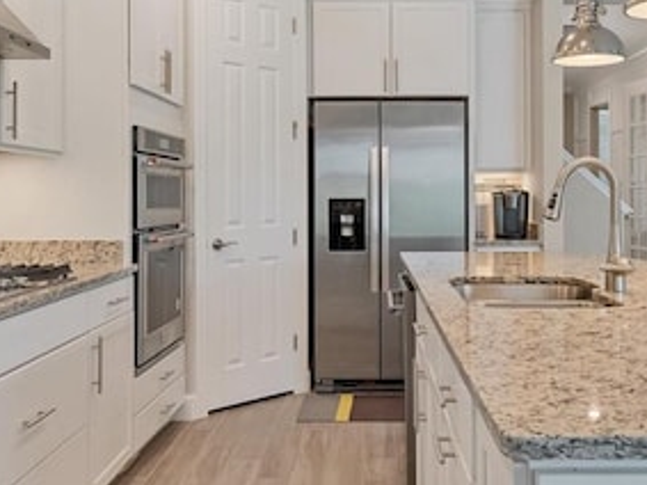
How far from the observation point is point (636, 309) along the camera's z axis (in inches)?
68.6

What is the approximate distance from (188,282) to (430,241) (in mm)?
1476

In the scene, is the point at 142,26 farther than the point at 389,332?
No

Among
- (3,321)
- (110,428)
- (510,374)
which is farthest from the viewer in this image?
(110,428)

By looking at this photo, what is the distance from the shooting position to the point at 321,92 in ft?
14.7

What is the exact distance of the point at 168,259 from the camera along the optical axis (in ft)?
11.6

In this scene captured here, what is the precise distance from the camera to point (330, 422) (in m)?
3.88

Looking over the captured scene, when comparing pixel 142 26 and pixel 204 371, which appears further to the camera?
pixel 204 371

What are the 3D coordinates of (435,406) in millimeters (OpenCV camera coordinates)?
(277, 395, 1797)

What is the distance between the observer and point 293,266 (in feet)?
14.4

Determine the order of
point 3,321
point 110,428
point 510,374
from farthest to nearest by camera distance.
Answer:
point 110,428 → point 3,321 → point 510,374

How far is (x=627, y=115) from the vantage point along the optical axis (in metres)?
8.24

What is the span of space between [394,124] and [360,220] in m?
0.62

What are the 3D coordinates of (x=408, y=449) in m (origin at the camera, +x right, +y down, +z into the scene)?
(0.32, 0.77, 2.77)

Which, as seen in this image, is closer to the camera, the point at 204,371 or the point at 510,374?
the point at 510,374

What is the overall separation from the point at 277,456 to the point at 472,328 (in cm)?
211

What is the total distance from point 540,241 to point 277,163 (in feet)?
5.84

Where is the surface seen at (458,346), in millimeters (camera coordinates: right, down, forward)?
(250, 188, 1337)

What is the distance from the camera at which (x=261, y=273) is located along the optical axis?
166 inches

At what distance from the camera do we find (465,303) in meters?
1.84

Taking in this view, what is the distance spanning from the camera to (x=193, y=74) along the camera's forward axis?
384cm

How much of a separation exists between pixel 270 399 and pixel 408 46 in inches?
89.6

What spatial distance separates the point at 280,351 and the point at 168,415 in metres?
0.90
